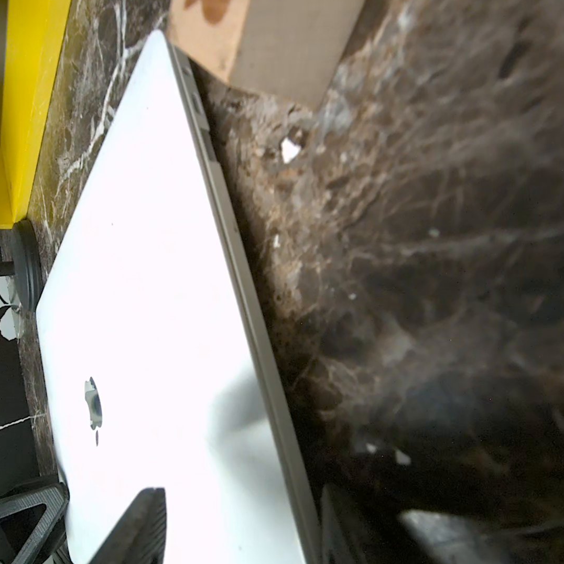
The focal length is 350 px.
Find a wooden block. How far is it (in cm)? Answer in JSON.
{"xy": [263, 30], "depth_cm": 6.8}
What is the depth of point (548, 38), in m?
0.054
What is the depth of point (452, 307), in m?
0.070
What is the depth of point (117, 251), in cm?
18.3
